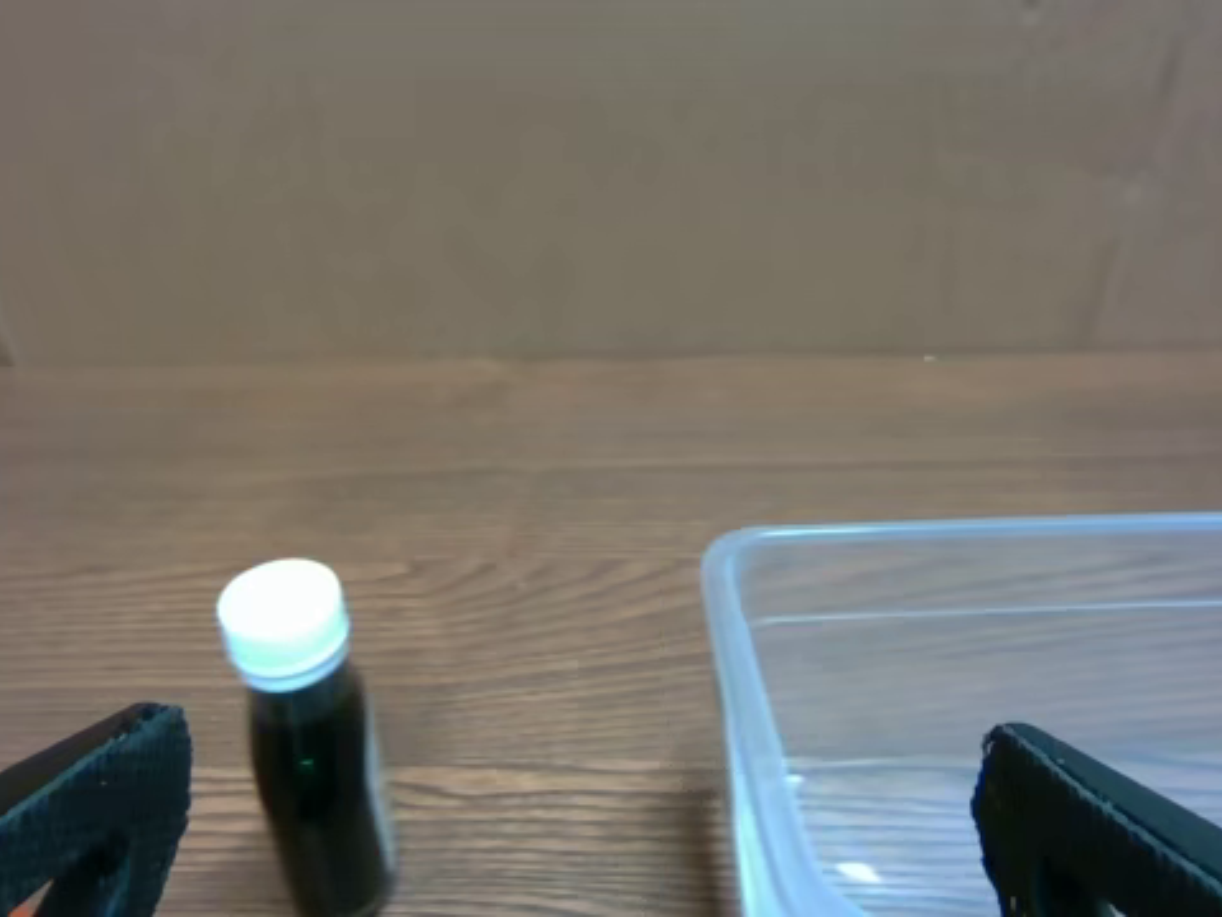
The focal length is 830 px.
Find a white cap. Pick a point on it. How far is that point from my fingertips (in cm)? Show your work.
Where the fingertips would meet: pixel (574, 754), depth ≈ 9.5 cm
White cap: pixel (281, 607), depth ≈ 20.8 cm
Ahead = object depth − fingertip depth = 20.8 − 9.5 = 11.3 cm
Right of the fingertips ≈ -7.5 cm
Down from the fingertips ≈ 0.3 cm
Total distance = √(ahead² + right² + down²) = √(11.3² + (-7.5)² + 0.3²) = 13.6 cm
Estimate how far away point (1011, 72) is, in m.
0.520
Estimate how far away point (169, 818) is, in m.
0.091
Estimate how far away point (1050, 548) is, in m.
0.254
